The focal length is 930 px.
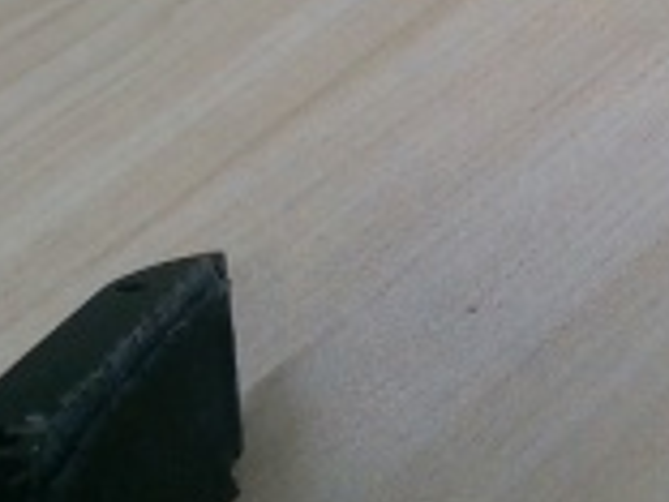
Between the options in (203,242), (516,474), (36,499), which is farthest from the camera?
(203,242)

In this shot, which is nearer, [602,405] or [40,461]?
[40,461]

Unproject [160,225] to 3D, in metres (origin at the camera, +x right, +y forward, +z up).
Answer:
(-0.021, 0.126, 0.003)

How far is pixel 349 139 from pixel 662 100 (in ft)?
0.140

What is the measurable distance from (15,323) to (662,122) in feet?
0.282

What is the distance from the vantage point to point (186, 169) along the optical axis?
129mm

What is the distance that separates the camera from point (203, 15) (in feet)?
0.462

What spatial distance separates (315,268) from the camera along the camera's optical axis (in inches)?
4.69

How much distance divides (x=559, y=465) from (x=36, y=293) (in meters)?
0.068

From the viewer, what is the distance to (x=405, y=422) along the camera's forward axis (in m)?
0.108

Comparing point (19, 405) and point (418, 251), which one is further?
point (418, 251)

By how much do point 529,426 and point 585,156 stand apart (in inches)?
1.47

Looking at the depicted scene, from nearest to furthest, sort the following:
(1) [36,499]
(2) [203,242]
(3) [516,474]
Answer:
(1) [36,499]
(3) [516,474]
(2) [203,242]

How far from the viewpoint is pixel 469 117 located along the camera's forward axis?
0.125 meters

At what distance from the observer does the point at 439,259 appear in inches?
4.58

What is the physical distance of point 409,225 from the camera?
11.9 cm

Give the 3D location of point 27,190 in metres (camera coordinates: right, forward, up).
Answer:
(-0.039, 0.132, 0.008)

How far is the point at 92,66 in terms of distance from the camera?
0.459 feet

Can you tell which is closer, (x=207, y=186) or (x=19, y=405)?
(x=19, y=405)

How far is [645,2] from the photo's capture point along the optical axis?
0.129m

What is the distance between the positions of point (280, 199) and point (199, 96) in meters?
0.021

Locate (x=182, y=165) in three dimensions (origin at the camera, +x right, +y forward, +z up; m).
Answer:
(-0.019, 0.129, 0.011)
